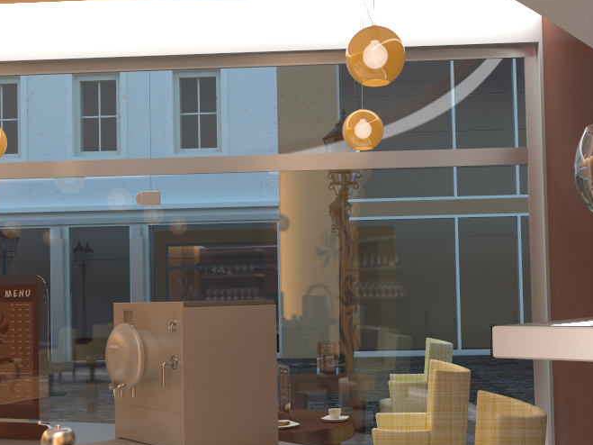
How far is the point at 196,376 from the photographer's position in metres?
1.59

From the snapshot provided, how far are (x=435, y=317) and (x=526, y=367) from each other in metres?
0.85

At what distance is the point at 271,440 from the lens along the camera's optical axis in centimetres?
170

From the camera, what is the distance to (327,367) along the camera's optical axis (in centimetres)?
663

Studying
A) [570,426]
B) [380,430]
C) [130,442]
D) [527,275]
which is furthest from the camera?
[527,275]

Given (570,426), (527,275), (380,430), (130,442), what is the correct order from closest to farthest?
(130,442), (380,430), (570,426), (527,275)

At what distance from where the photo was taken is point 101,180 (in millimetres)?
6868

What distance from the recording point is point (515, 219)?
6665 millimetres

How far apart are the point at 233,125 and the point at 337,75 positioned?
0.98m

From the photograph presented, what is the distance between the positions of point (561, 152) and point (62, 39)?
13.9ft

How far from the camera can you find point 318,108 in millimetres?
6832

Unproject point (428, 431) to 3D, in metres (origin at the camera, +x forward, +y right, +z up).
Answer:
(4.43, 0.74, -1.17)

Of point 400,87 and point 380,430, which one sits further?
point 400,87

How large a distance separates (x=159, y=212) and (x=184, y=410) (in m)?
5.36

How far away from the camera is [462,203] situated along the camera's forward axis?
670 cm

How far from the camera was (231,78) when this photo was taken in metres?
6.89

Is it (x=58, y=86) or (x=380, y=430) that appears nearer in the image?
(x=380, y=430)

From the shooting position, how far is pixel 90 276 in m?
6.80

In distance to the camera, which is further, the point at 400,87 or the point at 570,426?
the point at 400,87

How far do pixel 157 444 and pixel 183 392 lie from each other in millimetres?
148

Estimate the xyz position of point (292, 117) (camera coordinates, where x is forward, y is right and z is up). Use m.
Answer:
(6.84, -0.03, 0.89)

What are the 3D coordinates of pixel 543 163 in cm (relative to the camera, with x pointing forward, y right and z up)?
(661, 203, 48)

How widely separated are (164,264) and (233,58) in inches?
73.0
